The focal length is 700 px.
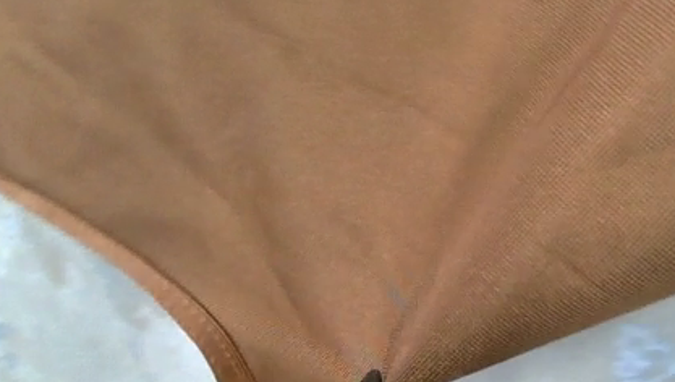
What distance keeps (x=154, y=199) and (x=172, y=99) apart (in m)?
0.028

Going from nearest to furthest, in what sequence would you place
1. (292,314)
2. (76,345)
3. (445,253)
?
(445,253), (292,314), (76,345)

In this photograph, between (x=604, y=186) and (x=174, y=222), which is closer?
(x=604, y=186)

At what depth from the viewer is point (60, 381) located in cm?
22.7

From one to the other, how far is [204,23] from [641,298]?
0.111m

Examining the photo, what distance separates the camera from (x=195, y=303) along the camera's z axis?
7.32 inches

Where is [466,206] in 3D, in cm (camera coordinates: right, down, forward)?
(2.8, 0.3, 14.8)

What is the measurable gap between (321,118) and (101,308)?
95mm

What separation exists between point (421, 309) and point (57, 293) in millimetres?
114

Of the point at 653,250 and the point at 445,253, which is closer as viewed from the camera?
the point at 653,250

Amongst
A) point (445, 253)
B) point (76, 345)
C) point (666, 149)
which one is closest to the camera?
point (666, 149)

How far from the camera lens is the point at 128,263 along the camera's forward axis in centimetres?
19.1

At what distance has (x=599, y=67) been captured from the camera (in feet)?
0.414

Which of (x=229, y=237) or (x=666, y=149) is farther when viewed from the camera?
(x=229, y=237)

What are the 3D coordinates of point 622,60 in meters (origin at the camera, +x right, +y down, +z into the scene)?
(0.052, -0.024, 0.124)

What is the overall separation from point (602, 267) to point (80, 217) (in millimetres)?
136

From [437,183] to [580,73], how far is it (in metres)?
0.039

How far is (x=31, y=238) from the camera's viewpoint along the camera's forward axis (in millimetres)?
208

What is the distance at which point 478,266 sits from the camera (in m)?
0.147

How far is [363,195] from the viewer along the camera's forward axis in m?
0.159

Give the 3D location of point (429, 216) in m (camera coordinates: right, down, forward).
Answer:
(0.021, 0.006, 0.154)

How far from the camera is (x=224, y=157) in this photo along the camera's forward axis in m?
0.171

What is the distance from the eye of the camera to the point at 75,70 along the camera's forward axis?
18.0 centimetres
